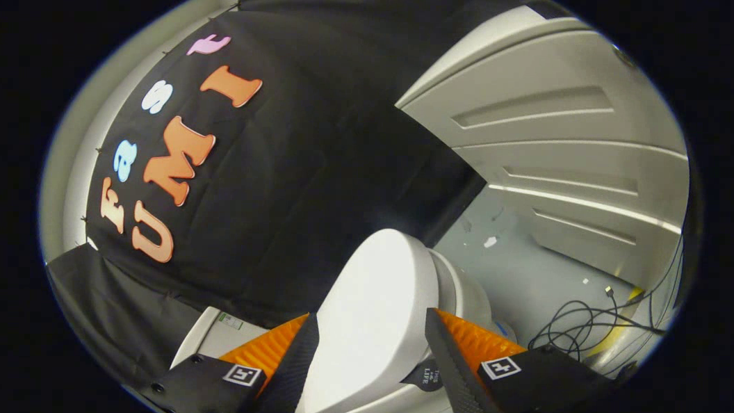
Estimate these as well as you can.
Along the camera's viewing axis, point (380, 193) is 40.4 inches out.
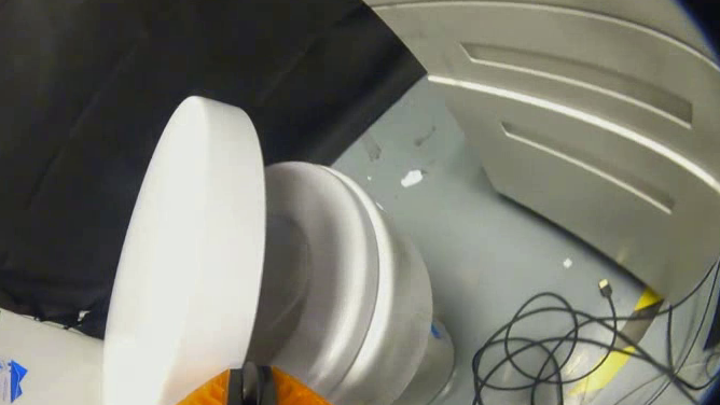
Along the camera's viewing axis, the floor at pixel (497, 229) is 23.4 inches out.
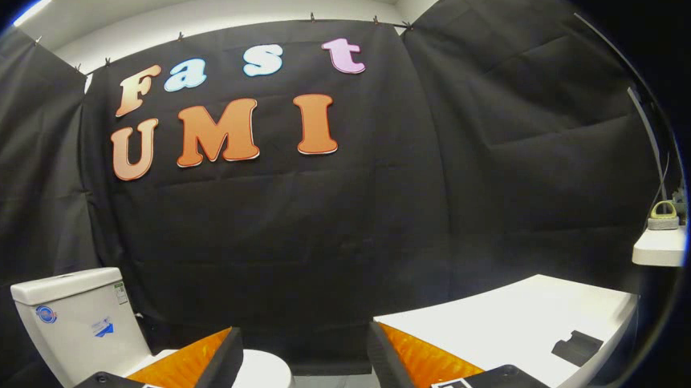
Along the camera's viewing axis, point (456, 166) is 45.9 inches out.
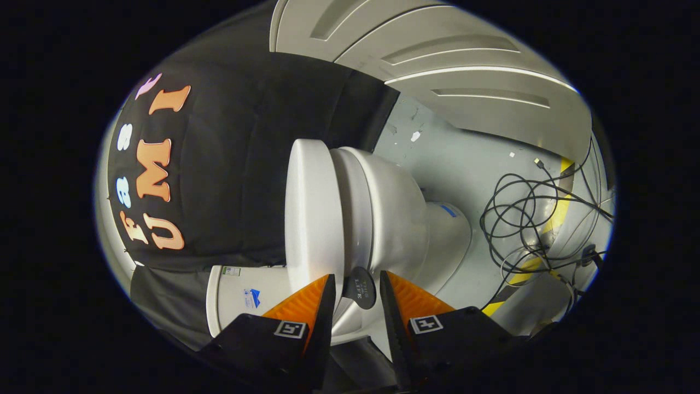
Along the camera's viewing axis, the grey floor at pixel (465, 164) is 17.3 inches out.
